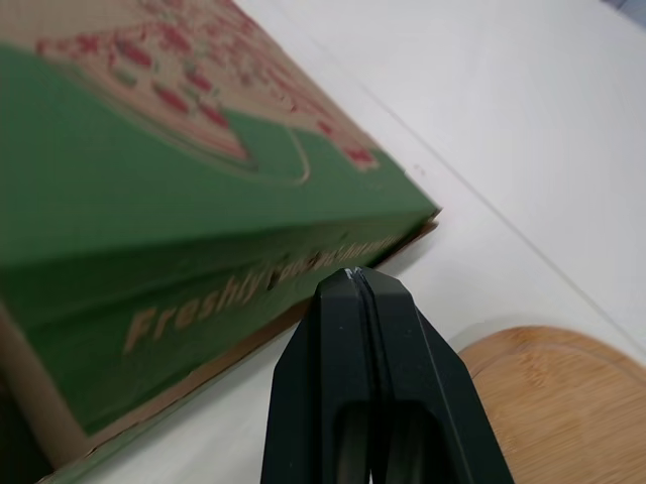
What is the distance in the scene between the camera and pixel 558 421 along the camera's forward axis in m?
0.20

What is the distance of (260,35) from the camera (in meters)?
0.23

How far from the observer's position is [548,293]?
248 mm

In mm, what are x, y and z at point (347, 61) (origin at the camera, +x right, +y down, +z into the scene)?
(19, -145, 315)

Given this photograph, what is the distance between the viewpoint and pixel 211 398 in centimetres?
18.3

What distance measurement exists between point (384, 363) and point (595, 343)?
0.22m

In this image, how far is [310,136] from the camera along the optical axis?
0.17 m

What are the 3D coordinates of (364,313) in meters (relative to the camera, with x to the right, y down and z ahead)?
(0.008, 0.013, 0.074)

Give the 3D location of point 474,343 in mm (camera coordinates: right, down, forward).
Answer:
(81, 55, 211)

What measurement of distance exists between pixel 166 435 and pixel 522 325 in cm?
20.2

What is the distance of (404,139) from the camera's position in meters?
0.29

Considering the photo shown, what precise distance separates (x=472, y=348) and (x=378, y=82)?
21.3 cm

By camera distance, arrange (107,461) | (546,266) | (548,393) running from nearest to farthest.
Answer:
(107,461) < (548,393) < (546,266)

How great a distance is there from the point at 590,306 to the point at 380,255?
0.15m

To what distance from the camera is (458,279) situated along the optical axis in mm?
240

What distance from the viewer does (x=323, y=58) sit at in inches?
12.25

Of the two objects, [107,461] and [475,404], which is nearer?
[475,404]

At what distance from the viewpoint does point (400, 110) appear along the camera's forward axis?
301 millimetres

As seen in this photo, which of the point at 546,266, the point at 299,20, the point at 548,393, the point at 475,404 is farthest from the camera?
the point at 299,20

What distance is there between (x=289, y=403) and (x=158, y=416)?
13.6cm

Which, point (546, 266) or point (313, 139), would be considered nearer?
point (313, 139)

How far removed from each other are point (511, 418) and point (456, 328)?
5.3 cm
